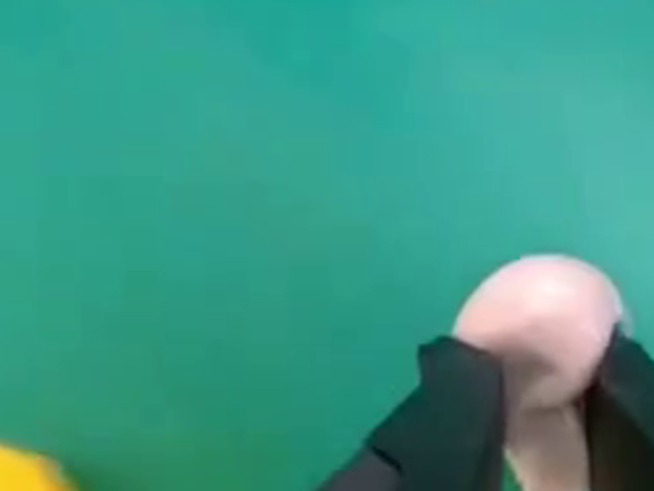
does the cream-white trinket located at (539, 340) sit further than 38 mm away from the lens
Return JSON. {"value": true}
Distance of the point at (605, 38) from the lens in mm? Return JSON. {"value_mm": 171}
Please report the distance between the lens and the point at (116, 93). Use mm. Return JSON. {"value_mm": 213}
